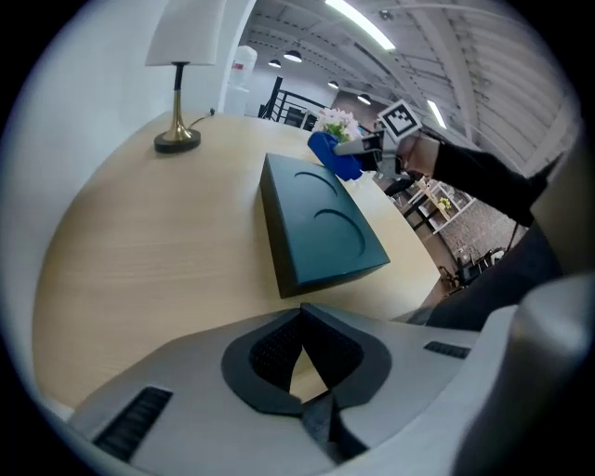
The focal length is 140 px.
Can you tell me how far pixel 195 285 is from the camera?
0.138 metres

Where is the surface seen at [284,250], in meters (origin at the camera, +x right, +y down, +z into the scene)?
(-0.016, 0.017, 0.152)

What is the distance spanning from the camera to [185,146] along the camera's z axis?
10.23 inches

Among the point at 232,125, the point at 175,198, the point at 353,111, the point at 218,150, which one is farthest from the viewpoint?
the point at 353,111

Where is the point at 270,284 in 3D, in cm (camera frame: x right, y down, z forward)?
(-3.8, 6.4, 17.5)

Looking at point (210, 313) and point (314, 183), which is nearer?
point (210, 313)

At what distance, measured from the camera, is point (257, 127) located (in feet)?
1.689

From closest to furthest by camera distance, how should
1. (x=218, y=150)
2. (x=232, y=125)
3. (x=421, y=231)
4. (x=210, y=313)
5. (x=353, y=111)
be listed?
(x=210, y=313) → (x=218, y=150) → (x=232, y=125) → (x=421, y=231) → (x=353, y=111)

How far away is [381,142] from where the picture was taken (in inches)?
9.05

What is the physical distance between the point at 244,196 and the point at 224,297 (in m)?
0.180

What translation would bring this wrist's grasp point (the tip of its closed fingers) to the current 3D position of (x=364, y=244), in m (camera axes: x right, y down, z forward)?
(0.085, -0.040, 0.077)

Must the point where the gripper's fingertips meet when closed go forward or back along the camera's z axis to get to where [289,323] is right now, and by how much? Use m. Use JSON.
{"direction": "back", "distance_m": 0.029}

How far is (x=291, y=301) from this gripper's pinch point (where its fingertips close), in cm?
7.2

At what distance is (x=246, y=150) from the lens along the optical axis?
36.2 centimetres

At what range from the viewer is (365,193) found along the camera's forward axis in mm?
483

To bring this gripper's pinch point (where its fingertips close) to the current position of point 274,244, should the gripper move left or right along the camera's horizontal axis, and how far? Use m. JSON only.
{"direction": "left", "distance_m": 0.041}

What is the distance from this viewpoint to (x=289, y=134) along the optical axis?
59.7 cm

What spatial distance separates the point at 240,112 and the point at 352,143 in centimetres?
168.7

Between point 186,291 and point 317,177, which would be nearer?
point 186,291

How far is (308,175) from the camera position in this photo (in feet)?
0.799

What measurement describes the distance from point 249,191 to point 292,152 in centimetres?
29.1

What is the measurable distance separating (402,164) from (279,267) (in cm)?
30.9

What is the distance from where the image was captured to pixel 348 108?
182.46 inches

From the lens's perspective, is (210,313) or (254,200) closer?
(210,313)

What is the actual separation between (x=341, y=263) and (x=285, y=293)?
7.2cm

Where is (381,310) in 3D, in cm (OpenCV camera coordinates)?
(14.7, 13.4, 21.1)

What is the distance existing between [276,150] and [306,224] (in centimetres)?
38.6
